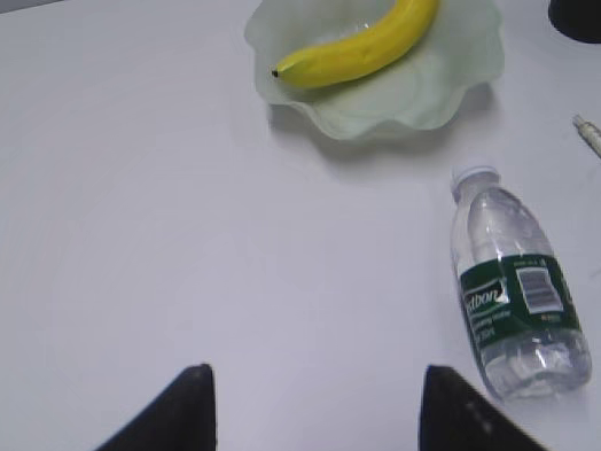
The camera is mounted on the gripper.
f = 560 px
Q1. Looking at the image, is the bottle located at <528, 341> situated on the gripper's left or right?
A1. Right.

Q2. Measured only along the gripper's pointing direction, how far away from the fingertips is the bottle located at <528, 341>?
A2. 18.5 centimeters.

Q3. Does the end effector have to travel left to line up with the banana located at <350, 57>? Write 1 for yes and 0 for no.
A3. 0

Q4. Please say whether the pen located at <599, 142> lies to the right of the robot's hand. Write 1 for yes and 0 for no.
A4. 1

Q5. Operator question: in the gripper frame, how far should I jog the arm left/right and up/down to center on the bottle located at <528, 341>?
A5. 12.5 centimeters to the right, 9.0 centimeters down.

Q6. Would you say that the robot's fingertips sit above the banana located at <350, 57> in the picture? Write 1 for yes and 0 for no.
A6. 0.

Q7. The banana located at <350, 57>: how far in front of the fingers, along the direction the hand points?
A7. 40.7 centimeters.

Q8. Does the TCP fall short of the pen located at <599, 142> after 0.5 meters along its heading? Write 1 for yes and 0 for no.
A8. 0

